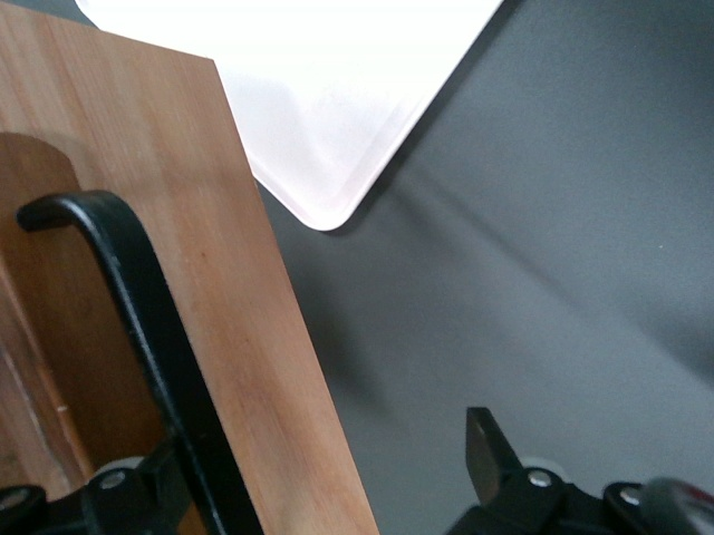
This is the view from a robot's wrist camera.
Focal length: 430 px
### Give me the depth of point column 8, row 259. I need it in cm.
11.0 centimeters

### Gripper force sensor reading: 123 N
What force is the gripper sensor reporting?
The gripper sensor is reporting 123 N.

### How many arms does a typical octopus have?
A typical octopus has eight arms.

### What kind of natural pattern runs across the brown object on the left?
Wood grain

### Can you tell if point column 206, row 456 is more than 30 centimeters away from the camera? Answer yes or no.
no

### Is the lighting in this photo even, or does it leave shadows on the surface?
The lighting is uneven and leaves soft shadows on the surface.

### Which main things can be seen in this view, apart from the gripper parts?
A wooden object, a black handle, a white object with a rounded corner and a grey surface

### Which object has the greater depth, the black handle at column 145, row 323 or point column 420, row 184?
point column 420, row 184

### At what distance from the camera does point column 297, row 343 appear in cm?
20.1 centimeters

